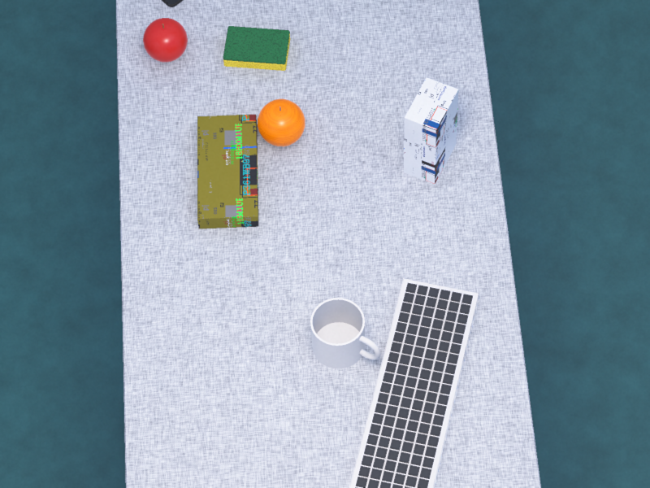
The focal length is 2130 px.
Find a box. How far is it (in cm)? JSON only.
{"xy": [227, 172], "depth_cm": 365.1}
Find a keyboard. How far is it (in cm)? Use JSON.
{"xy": [415, 387], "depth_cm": 345.4}
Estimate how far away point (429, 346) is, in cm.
348.8
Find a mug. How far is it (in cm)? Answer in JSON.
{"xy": [340, 334], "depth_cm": 351.9}
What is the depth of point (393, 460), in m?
3.389
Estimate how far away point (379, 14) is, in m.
3.856
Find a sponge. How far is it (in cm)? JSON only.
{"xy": [257, 48], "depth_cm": 379.3}
